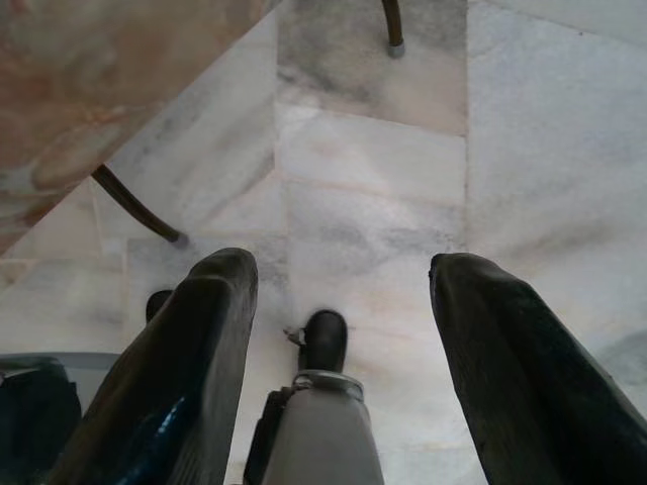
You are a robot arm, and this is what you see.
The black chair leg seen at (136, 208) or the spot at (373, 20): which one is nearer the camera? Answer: The black chair leg seen at (136, 208).
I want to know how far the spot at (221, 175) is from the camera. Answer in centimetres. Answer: 66.5 centimetres.
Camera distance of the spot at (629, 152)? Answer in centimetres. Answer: 65.8 centimetres.
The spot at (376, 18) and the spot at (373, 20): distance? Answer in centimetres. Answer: 0.6 centimetres.
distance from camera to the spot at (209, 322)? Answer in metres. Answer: 0.064 metres.
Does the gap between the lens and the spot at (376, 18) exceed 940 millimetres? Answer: No.
